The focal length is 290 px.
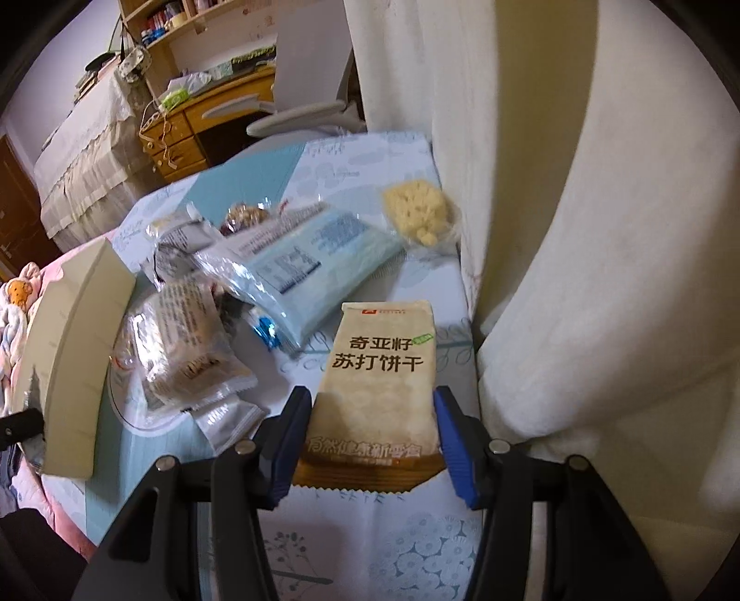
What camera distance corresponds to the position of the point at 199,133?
0.94 meters

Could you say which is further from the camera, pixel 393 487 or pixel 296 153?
pixel 296 153

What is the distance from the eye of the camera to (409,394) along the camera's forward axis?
117 mm

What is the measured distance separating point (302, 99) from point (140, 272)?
72.8cm

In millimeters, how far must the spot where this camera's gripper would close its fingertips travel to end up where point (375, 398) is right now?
13

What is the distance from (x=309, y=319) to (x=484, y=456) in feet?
0.47

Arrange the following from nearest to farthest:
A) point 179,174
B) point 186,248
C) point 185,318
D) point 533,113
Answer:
point 533,113, point 185,318, point 186,248, point 179,174

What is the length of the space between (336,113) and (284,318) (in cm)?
57.5

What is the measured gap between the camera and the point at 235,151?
1.28m

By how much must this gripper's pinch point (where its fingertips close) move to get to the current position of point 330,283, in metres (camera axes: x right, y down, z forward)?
(-0.031, -0.062, 0.076)

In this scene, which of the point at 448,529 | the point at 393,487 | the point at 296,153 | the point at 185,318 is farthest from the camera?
the point at 296,153

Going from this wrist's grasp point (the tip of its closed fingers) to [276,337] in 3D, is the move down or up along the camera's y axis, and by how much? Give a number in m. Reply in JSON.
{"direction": "up", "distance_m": 0.022}

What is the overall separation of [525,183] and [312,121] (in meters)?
0.57

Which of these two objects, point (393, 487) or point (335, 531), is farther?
point (335, 531)

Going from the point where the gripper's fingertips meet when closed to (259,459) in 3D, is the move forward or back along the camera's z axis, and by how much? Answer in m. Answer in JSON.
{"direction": "back", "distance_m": 0.058}

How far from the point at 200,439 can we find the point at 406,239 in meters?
0.26

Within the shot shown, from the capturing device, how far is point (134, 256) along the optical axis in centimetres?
34.0

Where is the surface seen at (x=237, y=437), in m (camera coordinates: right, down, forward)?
(-0.105, 0.093, 0.190)

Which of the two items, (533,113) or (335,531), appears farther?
(335,531)

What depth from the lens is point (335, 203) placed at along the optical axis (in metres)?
0.31

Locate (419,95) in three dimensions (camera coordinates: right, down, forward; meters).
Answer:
(0.075, -0.350, 0.339)

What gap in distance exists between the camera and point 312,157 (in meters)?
0.38

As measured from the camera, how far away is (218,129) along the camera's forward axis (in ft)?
3.52

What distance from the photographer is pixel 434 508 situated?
0.516ft

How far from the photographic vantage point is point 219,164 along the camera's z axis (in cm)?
116.7

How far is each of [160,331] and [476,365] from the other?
9.63 inches

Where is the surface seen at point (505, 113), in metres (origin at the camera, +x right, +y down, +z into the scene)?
(0.048, -0.074, 0.073)
